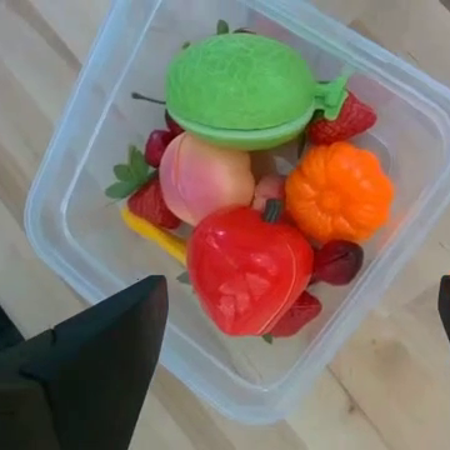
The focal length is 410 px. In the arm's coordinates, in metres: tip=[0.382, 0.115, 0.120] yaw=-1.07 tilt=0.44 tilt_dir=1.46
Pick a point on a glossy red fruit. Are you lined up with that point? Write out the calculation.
Glossy red fruit: pixel (160, 136)
Where the gripper would land: (367, 242)
Gap right in the picture: about -0.120 m
Gap up in the picture: about 0.054 m
Picture right, in the arm's axes = (cos(yaw), sin(yaw)) = (cos(-1.07), sin(-1.07)) = (0.480, -0.877)
Picture up, in the arm's axes = (-sin(yaw), cos(yaw)) = (0.877, 0.480)
Move = gap right * picture right + gap up * picture up = -0.120 * (0.480, -0.877) + 0.054 * (0.877, 0.480) = (-0.010, 0.131) m
Target = tip + move = (0.382, 0.115) + (-0.010, 0.131) = (0.372, 0.246) m
Distance to move = sqrt((-0.010)^2 + 0.131^2) = 0.131 m
Lined up (within 0.02 m)? 0.131 >= 0.02, so no
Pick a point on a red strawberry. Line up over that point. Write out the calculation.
Red strawberry: pixel (355, 120)
Where the gripper would land: (367, 242)
Gap right in the picture: about -0.008 m
Gap up in the picture: about 0.058 m
Picture right, in the arm's axes = (cos(yaw), sin(yaw)) = (cos(-1.07), sin(-1.07)) = (0.480, -0.877)
Picture up, in the arm's axes = (-sin(yaw), cos(yaw)) = (0.877, 0.480)
Move = gap right * picture right + gap up * picture up = -0.008 * (0.480, -0.877) + 0.058 * (0.877, 0.480) = (0.047, 0.035) m
Target = tip + move = (0.382, 0.115) + (0.047, 0.035) = (0.429, 0.150) m
Distance to move = sqrt(0.047^2 + 0.035^2) = 0.059 m
Lined up before moving (within 0.02 m)? 0.059 >= 0.02, so no
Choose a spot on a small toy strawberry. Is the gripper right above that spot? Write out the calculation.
Small toy strawberry: pixel (135, 185)
Where the gripper would land: (367, 242)
Gap right in the picture: about -0.136 m
Gap up in the picture: about 0.025 m
Picture right, in the arm's axes = (cos(yaw), sin(yaw)) = (cos(-1.07), sin(-1.07)) = (0.480, -0.877)
Picture up, in the arm's axes = (-sin(yaw), cos(yaw)) = (0.877, 0.480)
Move = gap right * picture right + gap up * picture up = -0.136 * (0.480, -0.877) + 0.025 * (0.877, 0.480) = (-0.043, 0.131) m
Target = tip + move = (0.382, 0.115) + (-0.043, 0.131) = (0.339, 0.246) m
Distance to move = sqrt((-0.043)^2 + 0.131^2) = 0.138 m
Lined up (within 0.02 m)? 0.138 >= 0.02, so no
